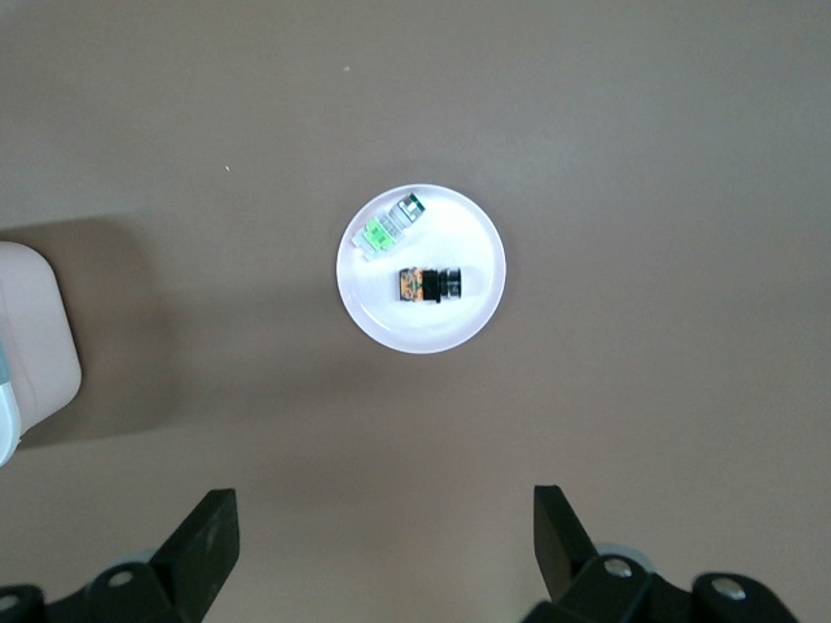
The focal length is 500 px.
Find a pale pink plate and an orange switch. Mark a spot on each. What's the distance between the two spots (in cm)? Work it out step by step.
Pale pink plate: at (443, 332), depth ≈ 56.9 cm
Orange switch: at (433, 282), depth ≈ 53.5 cm
Difference in the image plane ≈ 5.7 cm
Depth difference = 56.9 - 53.5 = 3.4 cm
Distance = √(difference in the image plane² + depth difference²) = √(5.7² + 3.4²) = 6.6 cm
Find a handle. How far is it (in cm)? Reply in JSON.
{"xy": [27, 351], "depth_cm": 48.9}
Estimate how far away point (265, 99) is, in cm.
53.3
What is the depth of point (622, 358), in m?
0.578
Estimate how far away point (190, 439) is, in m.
0.603
